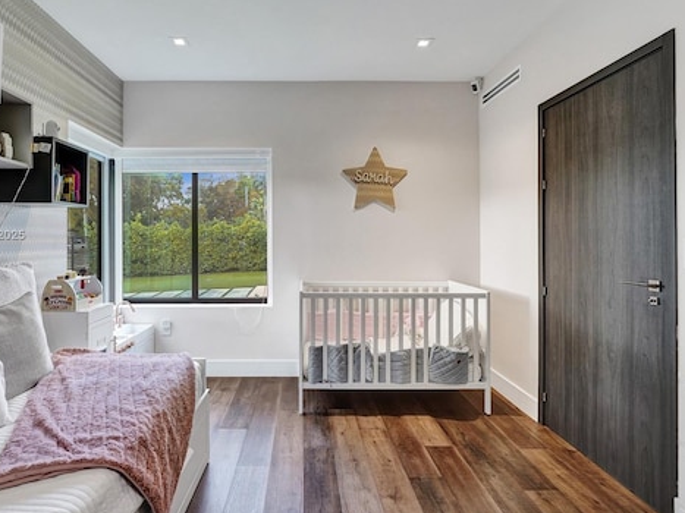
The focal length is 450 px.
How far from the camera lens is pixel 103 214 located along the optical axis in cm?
375

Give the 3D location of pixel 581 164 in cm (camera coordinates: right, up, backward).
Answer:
(129, 50, -253)

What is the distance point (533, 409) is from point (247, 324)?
88.4 inches

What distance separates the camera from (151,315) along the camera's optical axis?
3.77m

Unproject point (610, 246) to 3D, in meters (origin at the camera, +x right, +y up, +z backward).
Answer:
(1.31, 0.05, -2.31)

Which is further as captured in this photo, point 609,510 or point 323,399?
point 323,399

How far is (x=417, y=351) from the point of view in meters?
3.19

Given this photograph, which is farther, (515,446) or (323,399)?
(323,399)

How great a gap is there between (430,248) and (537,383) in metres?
1.35

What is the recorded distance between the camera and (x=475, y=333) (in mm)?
3126

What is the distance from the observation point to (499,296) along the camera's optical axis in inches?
141

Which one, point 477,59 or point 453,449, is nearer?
point 453,449

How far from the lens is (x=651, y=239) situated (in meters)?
2.04

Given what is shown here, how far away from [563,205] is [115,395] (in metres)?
2.53

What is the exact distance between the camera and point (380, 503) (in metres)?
2.06

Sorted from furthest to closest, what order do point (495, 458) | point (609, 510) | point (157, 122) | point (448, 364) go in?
point (157, 122) → point (448, 364) → point (495, 458) → point (609, 510)

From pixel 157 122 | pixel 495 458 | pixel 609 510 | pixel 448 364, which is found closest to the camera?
pixel 609 510

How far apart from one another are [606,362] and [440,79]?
8.30ft

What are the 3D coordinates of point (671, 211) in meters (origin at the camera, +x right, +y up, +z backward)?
(1.33, 0.19, -1.93)

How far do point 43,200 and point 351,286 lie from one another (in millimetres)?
2357

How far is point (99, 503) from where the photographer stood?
1150 mm

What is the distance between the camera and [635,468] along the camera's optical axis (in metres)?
2.19

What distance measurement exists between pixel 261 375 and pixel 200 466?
5.43ft
